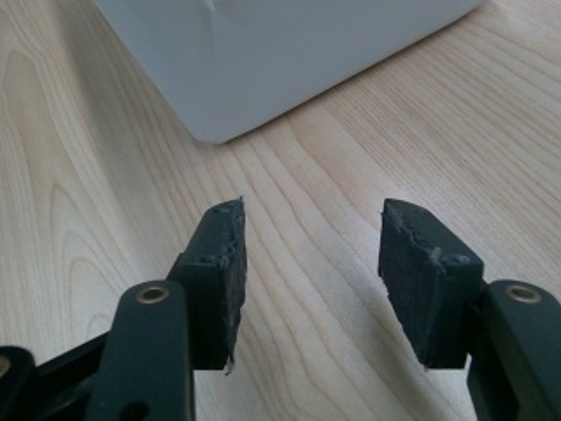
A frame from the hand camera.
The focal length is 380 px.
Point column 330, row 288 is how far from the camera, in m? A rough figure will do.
0.14 meters.
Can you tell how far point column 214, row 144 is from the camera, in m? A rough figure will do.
0.18 meters.
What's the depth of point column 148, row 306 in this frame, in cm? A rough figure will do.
7 centimeters.
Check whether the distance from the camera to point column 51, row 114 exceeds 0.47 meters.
No.
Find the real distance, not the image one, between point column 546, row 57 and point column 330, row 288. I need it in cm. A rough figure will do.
14 centimeters.
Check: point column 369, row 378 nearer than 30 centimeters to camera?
Yes.
